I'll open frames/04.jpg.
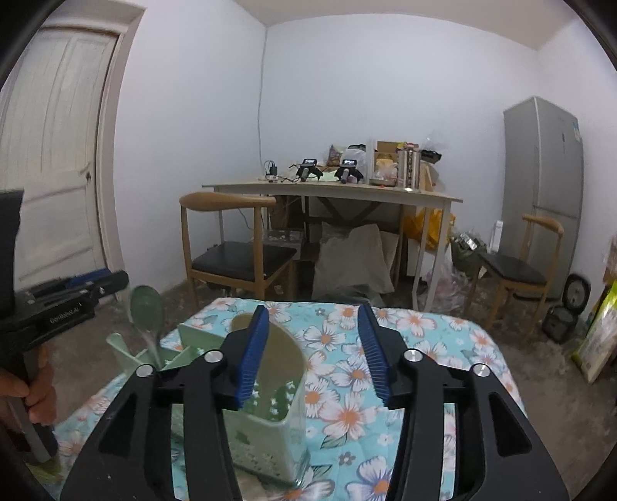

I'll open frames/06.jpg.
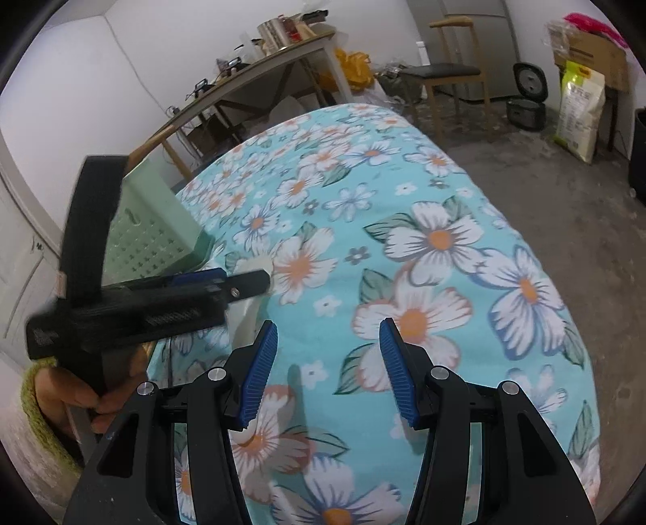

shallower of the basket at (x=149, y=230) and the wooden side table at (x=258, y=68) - the basket
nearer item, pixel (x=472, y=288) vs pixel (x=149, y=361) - pixel (x=472, y=288)
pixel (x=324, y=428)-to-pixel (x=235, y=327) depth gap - 7 centimeters
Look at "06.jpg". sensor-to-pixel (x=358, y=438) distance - 10 centimeters
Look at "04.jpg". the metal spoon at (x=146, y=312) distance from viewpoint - 19 centimeters
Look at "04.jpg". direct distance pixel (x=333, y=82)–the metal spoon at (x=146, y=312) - 243 centimeters
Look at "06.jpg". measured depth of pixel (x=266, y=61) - 69 centimeters
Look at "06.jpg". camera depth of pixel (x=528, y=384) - 8 centimeters
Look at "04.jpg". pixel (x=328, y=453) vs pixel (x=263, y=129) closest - pixel (x=328, y=453)
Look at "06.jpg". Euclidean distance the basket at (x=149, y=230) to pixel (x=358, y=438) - 28 centimeters
